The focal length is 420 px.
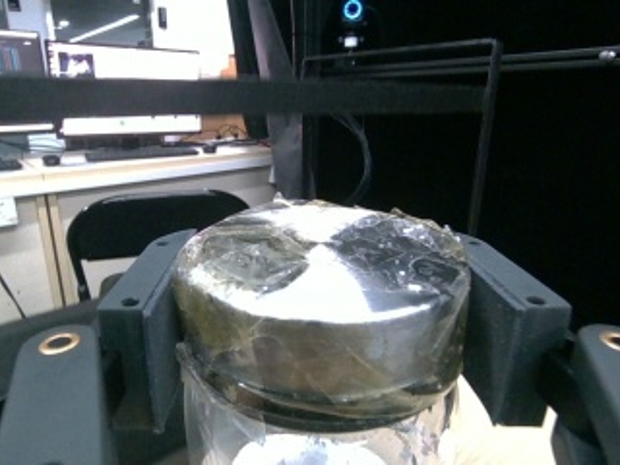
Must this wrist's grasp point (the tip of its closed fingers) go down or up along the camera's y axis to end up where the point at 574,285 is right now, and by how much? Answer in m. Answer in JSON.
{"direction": "down", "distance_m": 0.126}

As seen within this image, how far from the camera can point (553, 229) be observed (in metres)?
1.121

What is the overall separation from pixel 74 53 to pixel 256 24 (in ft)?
2.341

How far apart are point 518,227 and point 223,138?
1.444 metres

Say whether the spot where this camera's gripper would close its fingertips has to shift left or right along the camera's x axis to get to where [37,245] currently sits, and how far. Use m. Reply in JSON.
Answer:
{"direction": "left", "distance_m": 0.894}

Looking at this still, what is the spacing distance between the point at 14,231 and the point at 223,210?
783 mm

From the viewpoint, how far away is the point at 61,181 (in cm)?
130.6

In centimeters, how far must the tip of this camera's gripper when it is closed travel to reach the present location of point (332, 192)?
157.1

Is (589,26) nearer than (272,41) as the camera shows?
Yes

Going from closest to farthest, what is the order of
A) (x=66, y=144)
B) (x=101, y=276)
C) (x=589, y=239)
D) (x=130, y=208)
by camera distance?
(x=130, y=208) < (x=589, y=239) < (x=101, y=276) < (x=66, y=144)

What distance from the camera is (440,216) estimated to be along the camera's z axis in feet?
4.689

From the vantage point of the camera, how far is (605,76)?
3.141 feet

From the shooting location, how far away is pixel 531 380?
76 mm

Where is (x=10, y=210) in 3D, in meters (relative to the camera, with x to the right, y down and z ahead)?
(-0.923, -0.069, 1.219)

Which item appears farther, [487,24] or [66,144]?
[66,144]

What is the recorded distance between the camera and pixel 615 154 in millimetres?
978

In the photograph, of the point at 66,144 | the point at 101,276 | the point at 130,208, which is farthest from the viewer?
the point at 66,144

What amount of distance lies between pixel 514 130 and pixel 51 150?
1639 mm

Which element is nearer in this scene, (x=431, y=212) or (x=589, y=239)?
(x=589, y=239)

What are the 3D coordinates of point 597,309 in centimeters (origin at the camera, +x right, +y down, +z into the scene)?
(69.3, 18.5, 107.7)

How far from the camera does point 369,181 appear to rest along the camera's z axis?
161.9 cm

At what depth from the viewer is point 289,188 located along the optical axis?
1587mm

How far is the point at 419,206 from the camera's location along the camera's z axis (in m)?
1.490

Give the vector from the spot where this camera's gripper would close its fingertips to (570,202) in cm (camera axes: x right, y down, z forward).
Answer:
(62.9, -8.1, 96.0)

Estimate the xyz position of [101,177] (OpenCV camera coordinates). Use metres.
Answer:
(-0.716, -0.190, 1.389)

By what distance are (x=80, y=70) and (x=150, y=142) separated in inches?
15.88

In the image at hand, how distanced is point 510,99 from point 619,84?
23.3 centimetres
